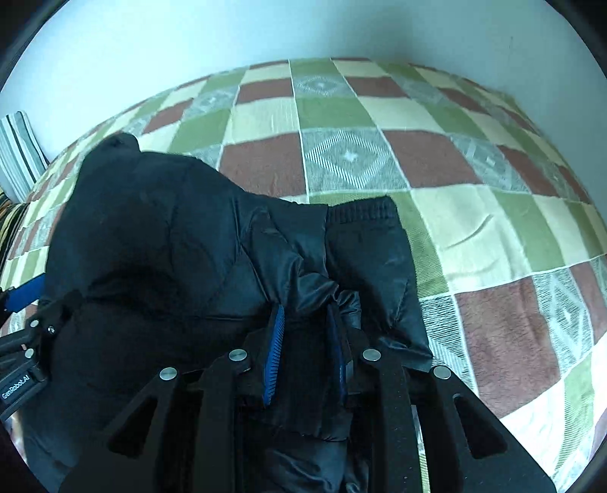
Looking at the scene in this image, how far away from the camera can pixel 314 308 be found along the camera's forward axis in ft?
0.413

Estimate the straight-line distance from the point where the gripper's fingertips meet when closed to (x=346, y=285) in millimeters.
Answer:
30

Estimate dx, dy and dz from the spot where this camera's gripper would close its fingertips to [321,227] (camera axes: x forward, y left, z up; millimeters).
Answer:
(15, -9, 53)

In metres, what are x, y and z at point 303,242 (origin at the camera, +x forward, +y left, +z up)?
(0.139, 0.001, 0.007)

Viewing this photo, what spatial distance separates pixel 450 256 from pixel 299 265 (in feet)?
0.381

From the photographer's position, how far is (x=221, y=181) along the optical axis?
0.511ft

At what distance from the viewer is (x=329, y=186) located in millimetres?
200

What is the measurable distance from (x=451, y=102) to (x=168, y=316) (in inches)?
20.91

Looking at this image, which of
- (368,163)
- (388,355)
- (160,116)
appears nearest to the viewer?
(388,355)

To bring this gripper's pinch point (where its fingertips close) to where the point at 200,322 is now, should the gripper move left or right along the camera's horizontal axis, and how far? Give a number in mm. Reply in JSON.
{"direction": "left", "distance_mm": 62}

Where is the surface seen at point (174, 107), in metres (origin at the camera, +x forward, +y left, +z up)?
(0.365, 0.276, 0.313)

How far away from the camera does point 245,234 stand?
0.468ft

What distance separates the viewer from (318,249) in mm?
138

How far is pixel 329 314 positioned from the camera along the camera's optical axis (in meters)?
0.114

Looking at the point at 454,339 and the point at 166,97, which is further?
the point at 166,97

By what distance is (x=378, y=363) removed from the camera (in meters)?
0.072

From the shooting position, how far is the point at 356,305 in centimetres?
12.4

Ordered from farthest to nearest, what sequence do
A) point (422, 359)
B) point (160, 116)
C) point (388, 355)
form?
point (160, 116) > point (422, 359) > point (388, 355)

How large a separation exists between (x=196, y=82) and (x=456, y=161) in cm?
61.6

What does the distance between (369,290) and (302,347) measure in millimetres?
47

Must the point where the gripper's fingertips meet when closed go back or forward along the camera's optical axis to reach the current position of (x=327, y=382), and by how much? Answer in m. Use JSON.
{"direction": "back", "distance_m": 0.024}

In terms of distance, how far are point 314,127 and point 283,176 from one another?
0.099m

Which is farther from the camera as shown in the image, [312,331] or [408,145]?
[408,145]

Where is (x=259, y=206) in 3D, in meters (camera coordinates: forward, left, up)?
(0.153, 0.030, 0.032)

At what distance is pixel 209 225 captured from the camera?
0.137 meters

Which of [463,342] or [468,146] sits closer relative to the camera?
[463,342]

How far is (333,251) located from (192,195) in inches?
3.94
